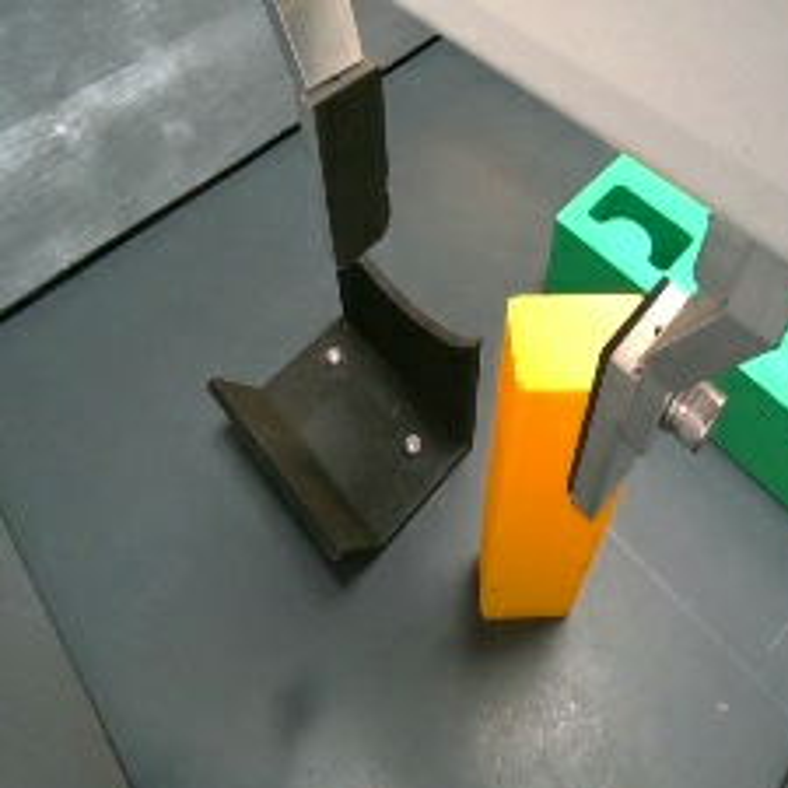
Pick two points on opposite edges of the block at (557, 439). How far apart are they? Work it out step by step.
Physical size ≈ 14.4 cm
Edges: (539, 613), (573, 296)
Size in the image = sqrt((573 - 539)^2 + (613 - 296)^2) = 319 px
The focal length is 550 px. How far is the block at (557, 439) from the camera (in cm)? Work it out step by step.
Depth = focal length * physical size / size in the image = 550 * 14.4 / 319 = 24.8 cm
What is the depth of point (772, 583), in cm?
30.8
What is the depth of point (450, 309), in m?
0.397
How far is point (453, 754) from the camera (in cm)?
27.0
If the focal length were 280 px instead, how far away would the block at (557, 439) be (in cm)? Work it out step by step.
Depth = focal length * physical size / size in the image = 280 * 14.4 / 319 = 12.6 cm
